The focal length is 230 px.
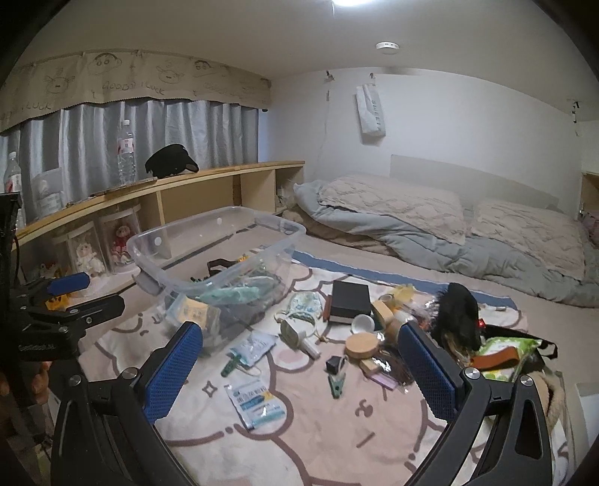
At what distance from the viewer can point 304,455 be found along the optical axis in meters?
0.234

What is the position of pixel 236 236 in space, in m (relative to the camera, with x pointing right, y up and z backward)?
(-0.206, 0.066, -0.703)

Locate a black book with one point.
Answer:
(350, 301)

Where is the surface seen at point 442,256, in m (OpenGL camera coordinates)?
(0.546, 0.002, -0.777)

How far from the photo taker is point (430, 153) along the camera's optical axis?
1.060m

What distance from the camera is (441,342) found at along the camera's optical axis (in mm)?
367

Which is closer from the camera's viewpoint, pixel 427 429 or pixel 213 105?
pixel 427 429

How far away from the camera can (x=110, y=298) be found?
129 mm

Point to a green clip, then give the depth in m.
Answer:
(337,385), 0.352 m

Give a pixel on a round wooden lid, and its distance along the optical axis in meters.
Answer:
[360,346], 0.412 meters

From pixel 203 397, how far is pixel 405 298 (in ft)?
1.669

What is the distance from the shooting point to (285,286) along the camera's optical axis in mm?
682

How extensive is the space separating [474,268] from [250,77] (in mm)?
1622

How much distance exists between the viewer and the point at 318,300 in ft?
1.966

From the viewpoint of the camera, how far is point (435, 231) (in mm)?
811

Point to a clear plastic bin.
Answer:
(210,247)

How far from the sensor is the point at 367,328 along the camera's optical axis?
47.4 centimetres

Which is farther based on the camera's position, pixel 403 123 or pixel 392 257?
pixel 403 123

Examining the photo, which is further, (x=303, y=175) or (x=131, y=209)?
(x=303, y=175)

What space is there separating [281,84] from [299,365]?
5.422 feet

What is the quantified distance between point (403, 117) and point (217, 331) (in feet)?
4.438
